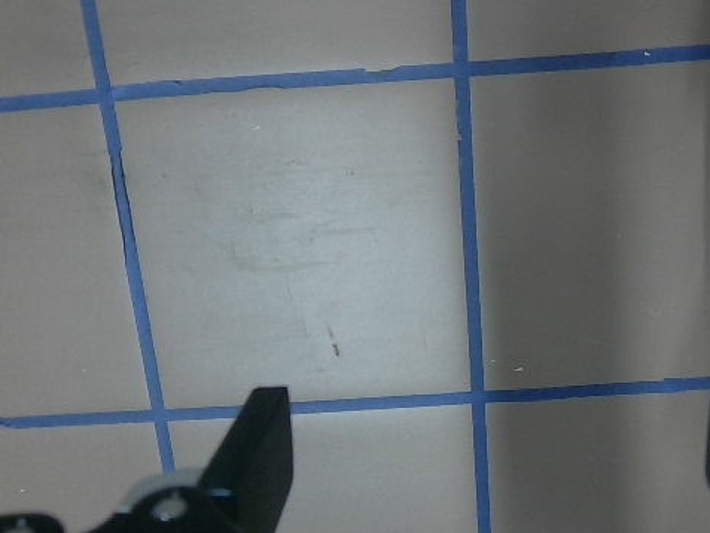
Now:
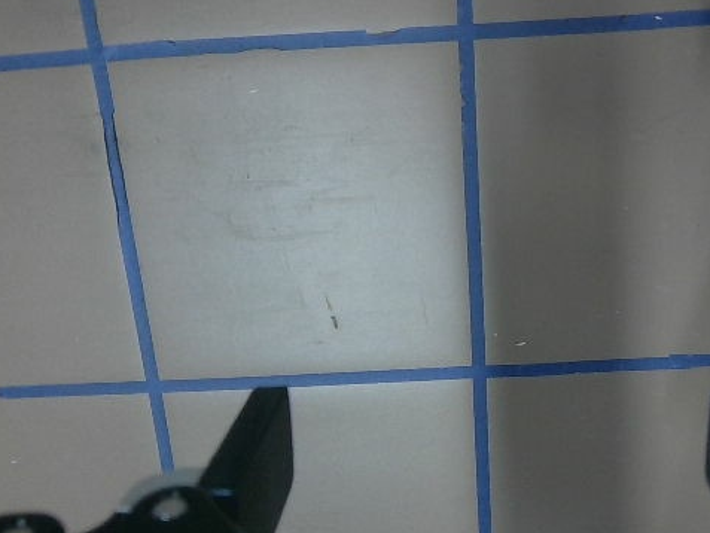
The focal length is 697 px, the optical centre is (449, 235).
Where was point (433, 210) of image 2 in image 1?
[432, 240]
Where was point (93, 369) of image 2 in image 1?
[99, 399]
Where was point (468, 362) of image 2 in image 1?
[466, 388]
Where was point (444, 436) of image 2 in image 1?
[444, 461]
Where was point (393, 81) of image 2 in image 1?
[392, 116]
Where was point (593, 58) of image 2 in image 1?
[584, 93]
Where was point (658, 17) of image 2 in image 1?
[647, 53]
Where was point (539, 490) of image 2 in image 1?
[538, 513]
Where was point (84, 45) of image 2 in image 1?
[92, 85]
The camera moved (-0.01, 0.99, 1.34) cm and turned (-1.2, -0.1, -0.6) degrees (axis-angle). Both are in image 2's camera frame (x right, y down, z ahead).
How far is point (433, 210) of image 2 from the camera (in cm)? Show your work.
In image 1: (432, 240)
Lens distortion: small
Without the rotation = (432, 240) rotated by (1.2, 0.1, 0.6) degrees = (433, 225)
Parallax in y = 225 - 210 = 15 px
Pixels from centre = 225 - 235 = -10 px
Depth = (focal length * move down - pixels from centre * move ahead) / parallax = (697 * 0.99 - (-10) * 1.34) / 15 = (690.03 - (-13.4)) / 15 = 703.43 / 15 = 46.9 cm
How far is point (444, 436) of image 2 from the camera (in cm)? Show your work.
In image 1: (444, 461)
Lens distortion: small
Without the rotation = (444, 461) rotated by (1.2, 0.1, 0.6) degrees = (443, 445)
Parallax in y = 445 - 436 = 9 px, too small to triangulate
Estimated depth: about 51.5 cm
